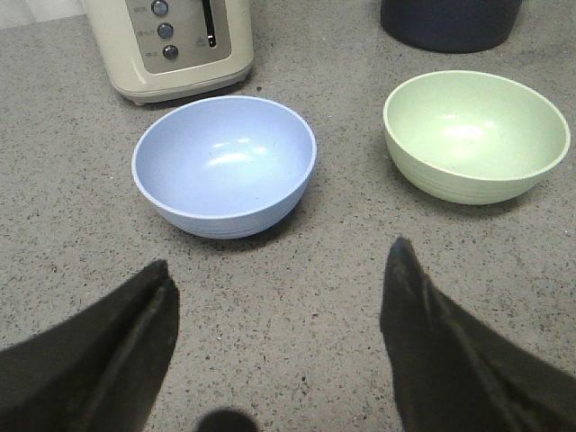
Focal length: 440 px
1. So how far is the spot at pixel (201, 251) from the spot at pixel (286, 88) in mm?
220 mm
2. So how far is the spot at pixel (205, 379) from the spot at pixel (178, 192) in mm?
148 mm
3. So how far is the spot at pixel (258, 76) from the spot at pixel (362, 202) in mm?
210 mm
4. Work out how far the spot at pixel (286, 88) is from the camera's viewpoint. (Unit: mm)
473 mm
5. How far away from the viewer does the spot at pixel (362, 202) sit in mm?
359 mm
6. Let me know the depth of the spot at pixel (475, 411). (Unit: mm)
70 mm
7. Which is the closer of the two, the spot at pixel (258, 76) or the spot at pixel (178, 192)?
the spot at pixel (178, 192)
